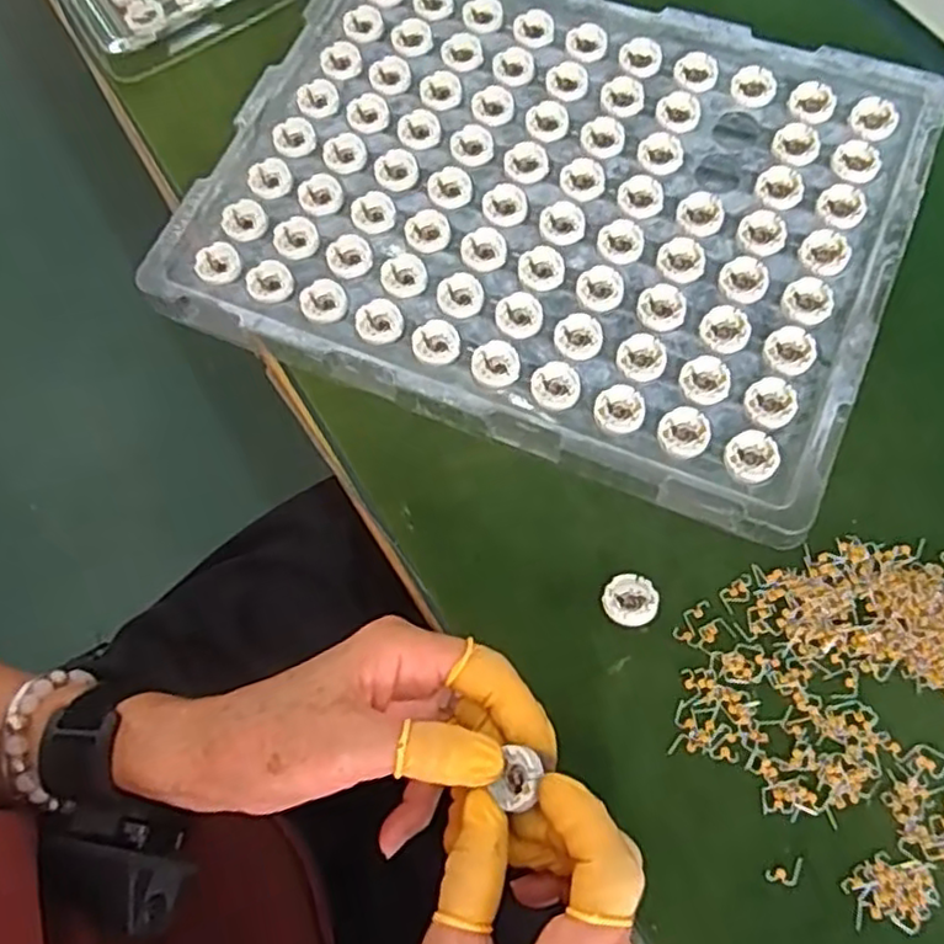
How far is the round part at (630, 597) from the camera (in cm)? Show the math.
Opposite edges: (600, 601), (659, 601)
Actual span ~ 2.5 cm
Span in the image = 659 - 600 = 59 px
Focal length ~ 780 px
Depth = focal length * actual span / span in the image = 780 * 2.5 / 59 = 33.1 cm
